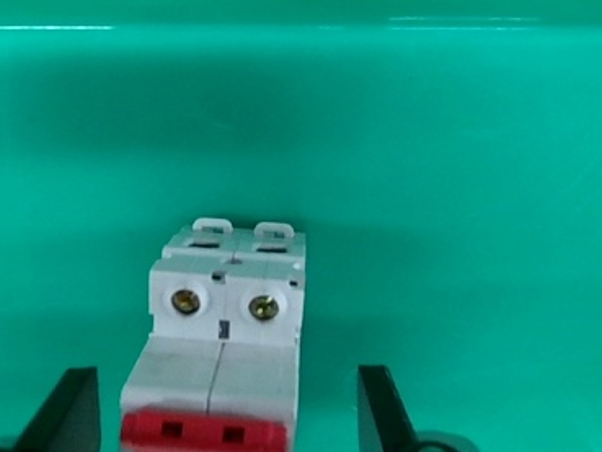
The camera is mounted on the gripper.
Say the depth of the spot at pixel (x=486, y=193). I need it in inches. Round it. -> 7 in
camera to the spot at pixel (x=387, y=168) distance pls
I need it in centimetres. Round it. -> 18 cm
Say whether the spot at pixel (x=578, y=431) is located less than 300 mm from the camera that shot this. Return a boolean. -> true
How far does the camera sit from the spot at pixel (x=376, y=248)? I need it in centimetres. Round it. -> 19 cm
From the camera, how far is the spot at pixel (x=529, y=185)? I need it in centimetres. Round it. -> 18 cm
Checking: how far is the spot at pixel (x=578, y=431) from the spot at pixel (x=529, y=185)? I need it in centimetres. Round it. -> 8 cm
